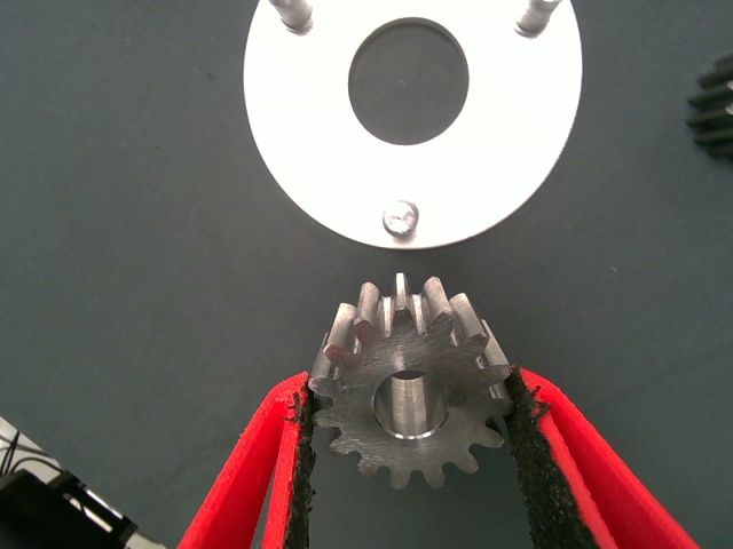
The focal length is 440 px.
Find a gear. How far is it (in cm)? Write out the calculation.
Location: (391, 408)
Edge pixels: (321, 344), (498, 416)
Apparent size = √((498 − 321)² + (416 − 344)²) = 191 px
Physical size ≈ 3.8 cm
Depth = focal length × physical size ÷ apparent size = 440 × 3.8 ÷ 191 = 8.8 cm
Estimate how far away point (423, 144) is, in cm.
18.0
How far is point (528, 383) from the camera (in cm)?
8.6
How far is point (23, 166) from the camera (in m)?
0.199
